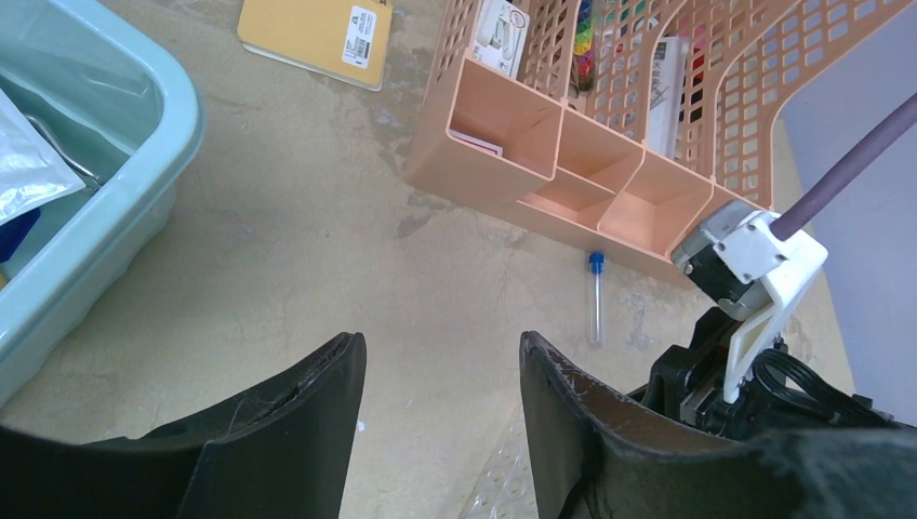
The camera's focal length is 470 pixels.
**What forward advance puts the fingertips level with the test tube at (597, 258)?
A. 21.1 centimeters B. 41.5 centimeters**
A

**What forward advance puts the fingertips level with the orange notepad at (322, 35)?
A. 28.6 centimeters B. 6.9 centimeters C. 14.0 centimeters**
A

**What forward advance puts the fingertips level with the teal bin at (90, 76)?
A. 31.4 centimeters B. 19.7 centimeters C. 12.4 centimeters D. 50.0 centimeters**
C

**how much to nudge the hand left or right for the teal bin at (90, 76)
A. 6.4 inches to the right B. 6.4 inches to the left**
B

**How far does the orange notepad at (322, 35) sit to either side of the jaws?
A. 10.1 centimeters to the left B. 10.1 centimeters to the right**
A

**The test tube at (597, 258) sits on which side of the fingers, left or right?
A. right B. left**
A

